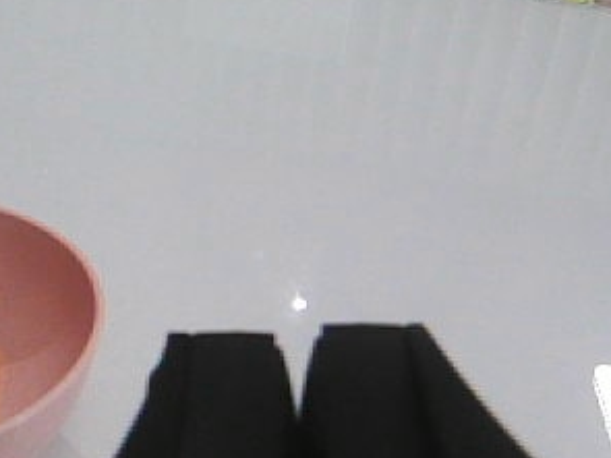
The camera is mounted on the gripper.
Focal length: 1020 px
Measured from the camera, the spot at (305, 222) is 50.9 cm away.
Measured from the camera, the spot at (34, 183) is 50.3 cm away.
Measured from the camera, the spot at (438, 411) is 10.2 cm away.
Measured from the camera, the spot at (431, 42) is 74.9 cm away.
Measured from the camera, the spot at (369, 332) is 12.3 cm away.
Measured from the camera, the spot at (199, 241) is 48.0 cm away.
